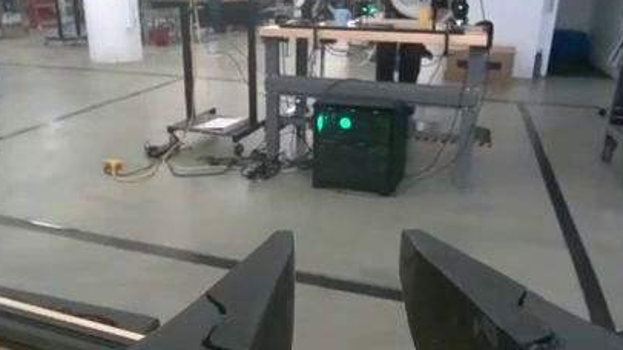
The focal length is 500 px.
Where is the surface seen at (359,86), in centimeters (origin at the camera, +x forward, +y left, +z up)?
(277.1, -26.6, 49.2)

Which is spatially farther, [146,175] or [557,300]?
[146,175]

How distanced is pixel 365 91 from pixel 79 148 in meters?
2.024

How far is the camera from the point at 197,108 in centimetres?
397.2

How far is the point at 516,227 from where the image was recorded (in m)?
2.402

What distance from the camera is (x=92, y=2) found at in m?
5.665

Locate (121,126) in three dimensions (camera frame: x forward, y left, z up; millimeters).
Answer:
(3832, 1479, 378)

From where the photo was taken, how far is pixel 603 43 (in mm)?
5691

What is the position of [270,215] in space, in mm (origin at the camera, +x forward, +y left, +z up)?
(2498, 206, -201)

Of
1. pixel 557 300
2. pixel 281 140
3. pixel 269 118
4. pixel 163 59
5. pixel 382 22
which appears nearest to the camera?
pixel 557 300

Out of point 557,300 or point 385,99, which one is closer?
point 557,300

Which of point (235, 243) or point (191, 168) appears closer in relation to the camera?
point (235, 243)

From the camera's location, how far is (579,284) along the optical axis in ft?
6.437

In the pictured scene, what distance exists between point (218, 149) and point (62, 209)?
1136mm

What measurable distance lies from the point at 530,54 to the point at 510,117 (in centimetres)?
198.9

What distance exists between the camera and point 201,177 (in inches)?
116.84

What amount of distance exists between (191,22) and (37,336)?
2.962 m

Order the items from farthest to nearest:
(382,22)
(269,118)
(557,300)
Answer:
(269,118) → (382,22) → (557,300)

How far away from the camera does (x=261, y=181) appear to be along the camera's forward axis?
290.5 centimetres

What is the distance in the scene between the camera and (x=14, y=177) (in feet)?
9.492

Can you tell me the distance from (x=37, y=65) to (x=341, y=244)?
4.950 m

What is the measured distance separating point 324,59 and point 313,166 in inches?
42.58

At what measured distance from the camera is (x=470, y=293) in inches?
2.96
